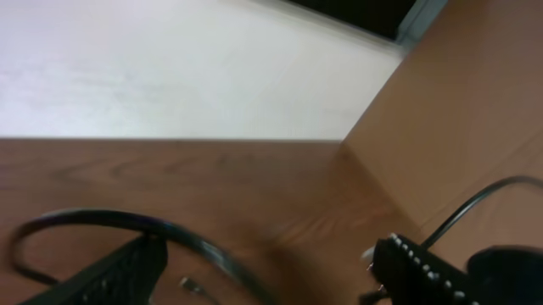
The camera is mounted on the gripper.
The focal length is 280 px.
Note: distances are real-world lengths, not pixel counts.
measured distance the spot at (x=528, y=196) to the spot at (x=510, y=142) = 13.7 cm
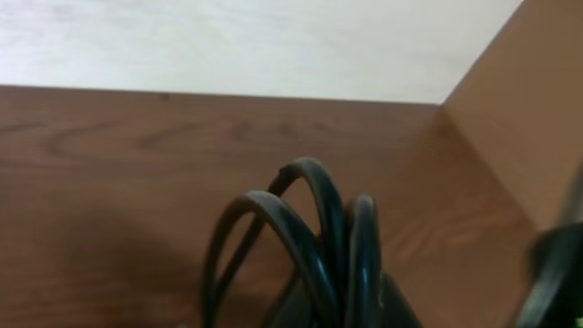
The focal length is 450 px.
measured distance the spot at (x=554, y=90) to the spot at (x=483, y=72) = 17.1 cm
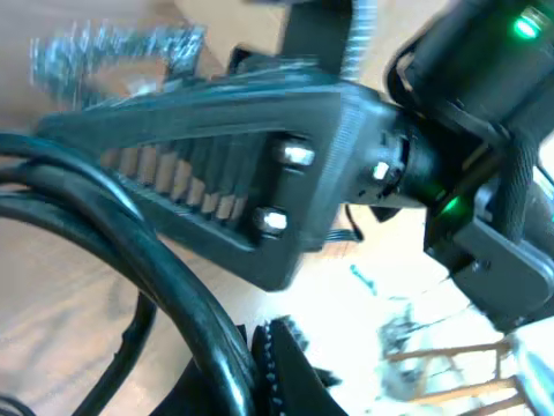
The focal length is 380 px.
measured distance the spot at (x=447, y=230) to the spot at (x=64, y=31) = 65.1 cm
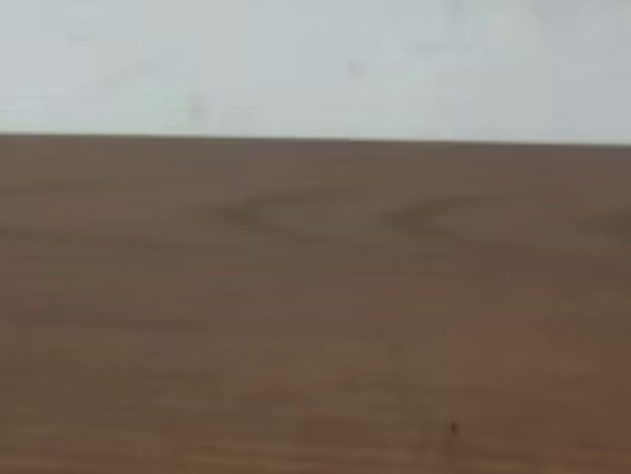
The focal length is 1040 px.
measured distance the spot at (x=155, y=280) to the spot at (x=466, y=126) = 23.1 cm
